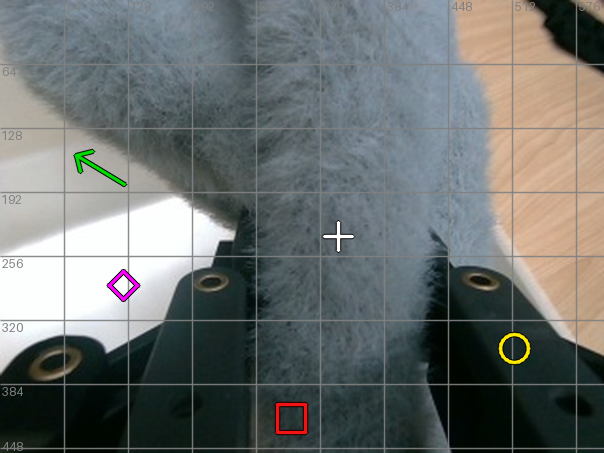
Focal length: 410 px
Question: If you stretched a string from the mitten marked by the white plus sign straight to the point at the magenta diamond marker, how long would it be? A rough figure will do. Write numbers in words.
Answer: Eight inches.

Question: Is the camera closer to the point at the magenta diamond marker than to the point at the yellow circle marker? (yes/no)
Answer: No.

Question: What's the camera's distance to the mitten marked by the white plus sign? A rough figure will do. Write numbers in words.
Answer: Three inches.

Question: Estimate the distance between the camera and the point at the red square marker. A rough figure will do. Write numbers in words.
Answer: Three inches.

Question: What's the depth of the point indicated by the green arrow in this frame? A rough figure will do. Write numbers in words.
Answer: Ten inches.

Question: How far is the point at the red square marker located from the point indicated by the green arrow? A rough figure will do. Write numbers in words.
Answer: Ten inches.

